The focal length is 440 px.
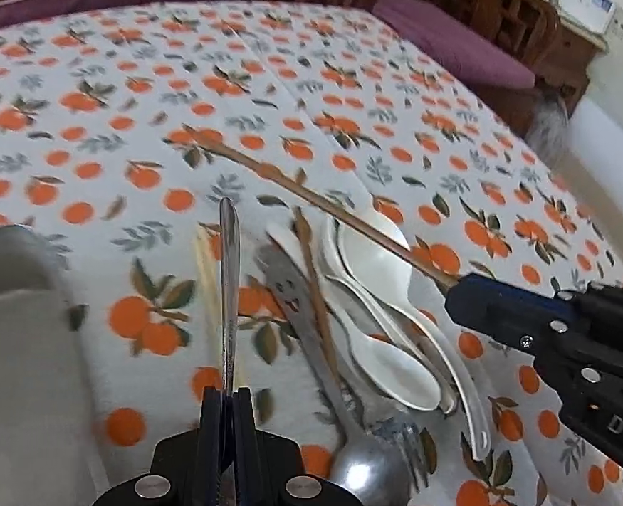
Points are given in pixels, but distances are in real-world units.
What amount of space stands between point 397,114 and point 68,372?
40.1 centimetres

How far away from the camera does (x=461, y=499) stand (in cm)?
20.7

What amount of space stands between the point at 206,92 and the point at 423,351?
0.996 ft

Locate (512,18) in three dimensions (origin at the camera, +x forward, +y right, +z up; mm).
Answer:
(1156, 678, 748)

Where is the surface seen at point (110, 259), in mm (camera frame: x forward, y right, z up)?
(248, -122, -3)

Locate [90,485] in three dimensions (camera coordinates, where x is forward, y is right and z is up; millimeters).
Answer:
(163, -99, -108)

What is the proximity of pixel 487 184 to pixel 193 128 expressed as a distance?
28.5 centimetres

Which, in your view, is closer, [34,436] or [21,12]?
[34,436]

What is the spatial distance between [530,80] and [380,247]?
1.107 m

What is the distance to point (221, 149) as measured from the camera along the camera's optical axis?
0.341 m

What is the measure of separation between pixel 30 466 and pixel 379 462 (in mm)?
170

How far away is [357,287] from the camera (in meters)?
0.267

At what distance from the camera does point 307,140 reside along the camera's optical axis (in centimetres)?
37.7

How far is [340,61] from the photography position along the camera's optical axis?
1.694ft

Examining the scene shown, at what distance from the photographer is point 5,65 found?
1.230ft

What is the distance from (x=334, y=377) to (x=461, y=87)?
1.649ft

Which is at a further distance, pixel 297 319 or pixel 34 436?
pixel 297 319

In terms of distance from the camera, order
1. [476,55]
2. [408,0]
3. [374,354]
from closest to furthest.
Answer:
[374,354] < [476,55] < [408,0]

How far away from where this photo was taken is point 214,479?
0.257 feet

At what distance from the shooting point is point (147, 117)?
0.351 meters

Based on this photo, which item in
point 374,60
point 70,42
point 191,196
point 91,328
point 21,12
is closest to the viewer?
point 91,328

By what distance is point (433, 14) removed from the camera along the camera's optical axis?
1209 mm

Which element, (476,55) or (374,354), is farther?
(476,55)
